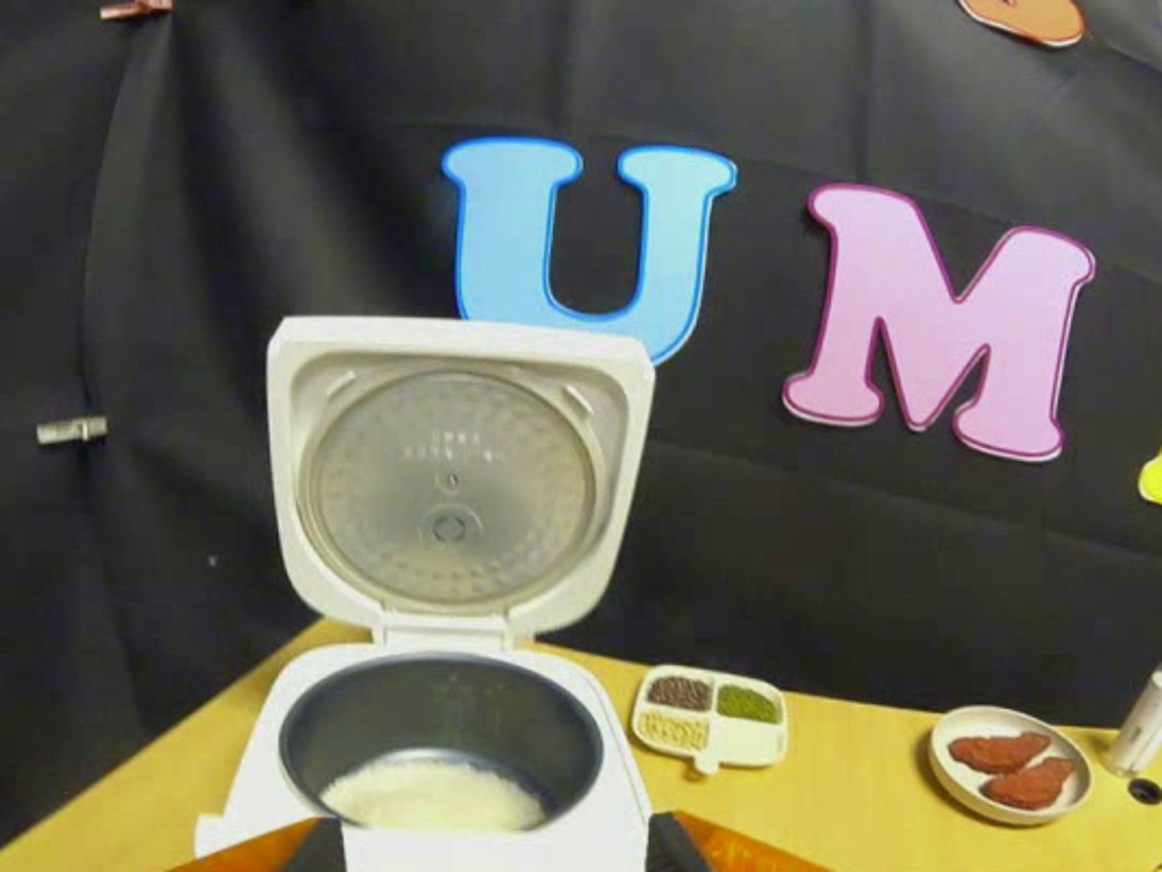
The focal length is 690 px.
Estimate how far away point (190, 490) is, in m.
0.91
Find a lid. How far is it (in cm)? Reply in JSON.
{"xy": [460, 425], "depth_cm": 44.2}
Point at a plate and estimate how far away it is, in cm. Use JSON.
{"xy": [973, 723], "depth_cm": 60.5}
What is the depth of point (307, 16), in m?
0.71
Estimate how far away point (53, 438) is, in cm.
79.5
